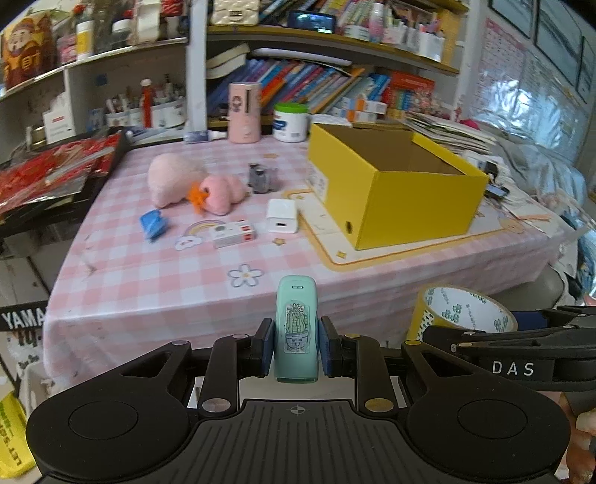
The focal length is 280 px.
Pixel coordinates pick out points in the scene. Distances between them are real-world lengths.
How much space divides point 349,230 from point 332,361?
0.308 meters

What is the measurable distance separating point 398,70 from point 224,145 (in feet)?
2.421

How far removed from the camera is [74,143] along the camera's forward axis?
1.703ft

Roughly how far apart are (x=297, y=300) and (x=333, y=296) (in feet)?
0.654

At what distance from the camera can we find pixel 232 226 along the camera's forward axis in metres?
0.373

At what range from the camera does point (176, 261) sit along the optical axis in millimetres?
331

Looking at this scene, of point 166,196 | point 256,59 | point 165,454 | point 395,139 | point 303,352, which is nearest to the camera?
point 165,454

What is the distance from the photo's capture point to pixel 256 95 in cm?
61.9

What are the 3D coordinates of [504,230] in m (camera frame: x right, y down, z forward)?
(0.447, -0.058, 0.486)

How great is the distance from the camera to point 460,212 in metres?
0.402

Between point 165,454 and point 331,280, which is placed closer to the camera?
point 165,454

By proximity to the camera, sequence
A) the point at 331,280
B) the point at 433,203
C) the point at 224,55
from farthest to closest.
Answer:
the point at 224,55
the point at 433,203
the point at 331,280

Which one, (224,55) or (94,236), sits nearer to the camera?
(94,236)

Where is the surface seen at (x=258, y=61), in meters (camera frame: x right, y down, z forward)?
(-0.125, -0.595, 0.692)

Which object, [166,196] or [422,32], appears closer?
[166,196]

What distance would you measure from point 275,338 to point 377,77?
102.5 centimetres

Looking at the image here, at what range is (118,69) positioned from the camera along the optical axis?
2.229 feet

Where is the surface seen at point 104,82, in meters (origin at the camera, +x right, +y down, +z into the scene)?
(-0.720, -0.647, 0.683)

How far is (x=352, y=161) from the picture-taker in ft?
1.143

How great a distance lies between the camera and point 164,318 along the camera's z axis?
0.924 ft

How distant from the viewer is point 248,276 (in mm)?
325

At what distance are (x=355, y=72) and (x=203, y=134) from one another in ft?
1.823

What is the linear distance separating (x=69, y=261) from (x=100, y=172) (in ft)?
0.852
